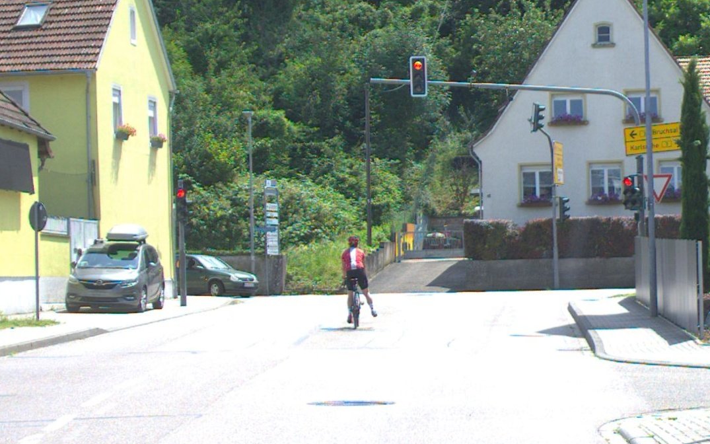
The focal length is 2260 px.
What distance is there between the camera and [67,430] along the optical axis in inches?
770

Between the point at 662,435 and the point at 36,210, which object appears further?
the point at 36,210

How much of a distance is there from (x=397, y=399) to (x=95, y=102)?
38101 mm

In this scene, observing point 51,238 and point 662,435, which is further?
point 51,238

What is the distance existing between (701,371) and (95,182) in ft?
112

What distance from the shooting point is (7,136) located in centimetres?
4945

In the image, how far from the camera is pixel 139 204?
201ft

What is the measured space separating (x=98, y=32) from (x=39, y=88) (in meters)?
2.15

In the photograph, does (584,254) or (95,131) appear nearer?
(95,131)

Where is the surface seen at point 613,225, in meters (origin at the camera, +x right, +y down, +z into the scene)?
(9.01, 0.13, 78.44)

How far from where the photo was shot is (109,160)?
59510mm

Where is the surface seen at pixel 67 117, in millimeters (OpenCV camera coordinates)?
(-7543, -2731, 59804)

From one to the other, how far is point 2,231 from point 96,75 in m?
11.1

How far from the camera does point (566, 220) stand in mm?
78626

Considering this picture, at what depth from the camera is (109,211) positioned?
59.5 meters

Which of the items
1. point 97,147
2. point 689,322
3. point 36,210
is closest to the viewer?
point 689,322

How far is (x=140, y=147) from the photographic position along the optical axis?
201 feet

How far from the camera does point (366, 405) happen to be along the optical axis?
71.7ft

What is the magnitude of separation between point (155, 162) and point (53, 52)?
15.3 feet

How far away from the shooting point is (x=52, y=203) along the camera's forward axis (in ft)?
174

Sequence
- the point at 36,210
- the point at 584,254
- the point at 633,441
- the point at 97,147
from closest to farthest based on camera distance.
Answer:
the point at 633,441 → the point at 36,210 → the point at 97,147 → the point at 584,254

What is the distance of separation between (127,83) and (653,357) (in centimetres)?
3220

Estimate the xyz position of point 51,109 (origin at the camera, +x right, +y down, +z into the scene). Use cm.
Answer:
(-796, -293, 5992)
